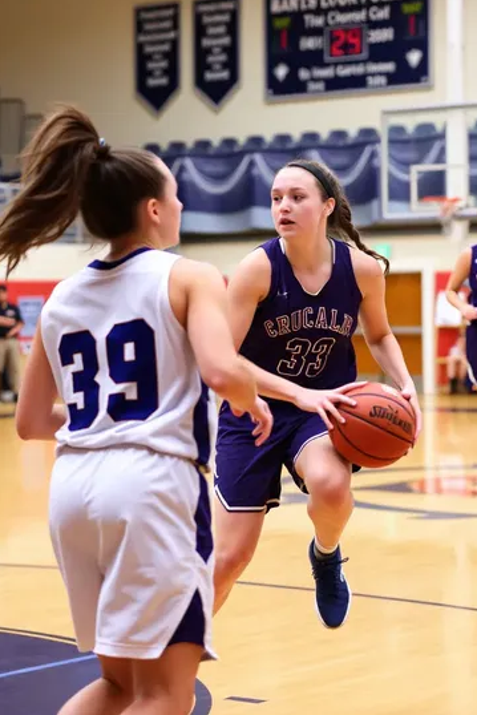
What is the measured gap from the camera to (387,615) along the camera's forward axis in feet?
19.1

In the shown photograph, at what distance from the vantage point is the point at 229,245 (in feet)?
74.0

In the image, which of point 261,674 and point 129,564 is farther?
point 261,674

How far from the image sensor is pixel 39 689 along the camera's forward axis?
4.59 metres

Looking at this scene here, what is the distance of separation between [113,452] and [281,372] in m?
1.82

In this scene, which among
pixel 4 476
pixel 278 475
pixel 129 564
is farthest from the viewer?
pixel 4 476

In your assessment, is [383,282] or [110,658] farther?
[383,282]

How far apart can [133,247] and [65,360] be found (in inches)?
10.8

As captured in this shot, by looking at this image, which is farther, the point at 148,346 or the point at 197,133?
the point at 197,133

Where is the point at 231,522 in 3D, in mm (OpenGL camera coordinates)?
(-21, -516, -4540)

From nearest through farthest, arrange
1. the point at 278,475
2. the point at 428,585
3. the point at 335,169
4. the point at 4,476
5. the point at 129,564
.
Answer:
the point at 129,564
the point at 278,475
the point at 428,585
the point at 4,476
the point at 335,169

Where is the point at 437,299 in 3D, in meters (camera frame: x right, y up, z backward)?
(2.81, 0.82, -20.54)

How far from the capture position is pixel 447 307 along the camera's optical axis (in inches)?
798

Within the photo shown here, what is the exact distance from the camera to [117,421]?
2900 mm

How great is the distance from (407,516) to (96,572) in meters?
6.02

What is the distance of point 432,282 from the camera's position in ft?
67.8

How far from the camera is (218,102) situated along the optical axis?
2373 centimetres

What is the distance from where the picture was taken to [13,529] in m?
8.33

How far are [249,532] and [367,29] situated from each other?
18788mm

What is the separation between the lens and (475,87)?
2141cm

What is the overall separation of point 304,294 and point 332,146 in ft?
53.7

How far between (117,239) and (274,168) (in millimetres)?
18349

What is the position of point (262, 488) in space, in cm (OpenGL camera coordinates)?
(8, -41, -459)
